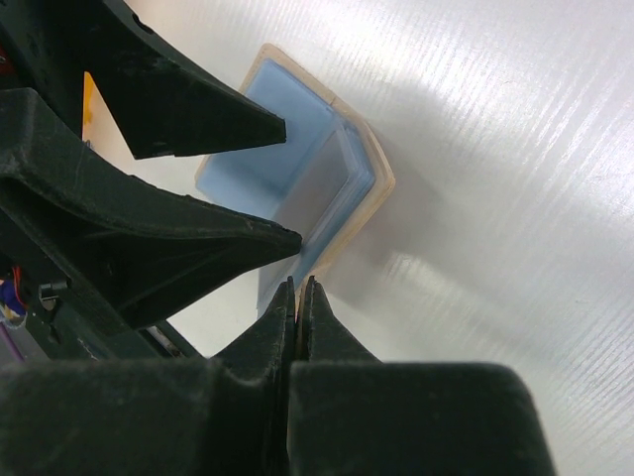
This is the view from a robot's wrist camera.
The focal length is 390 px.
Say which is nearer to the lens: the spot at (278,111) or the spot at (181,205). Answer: The spot at (181,205).
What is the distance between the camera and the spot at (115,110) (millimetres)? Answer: ~167 millimeters.
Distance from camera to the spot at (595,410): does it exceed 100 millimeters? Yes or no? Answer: Yes.
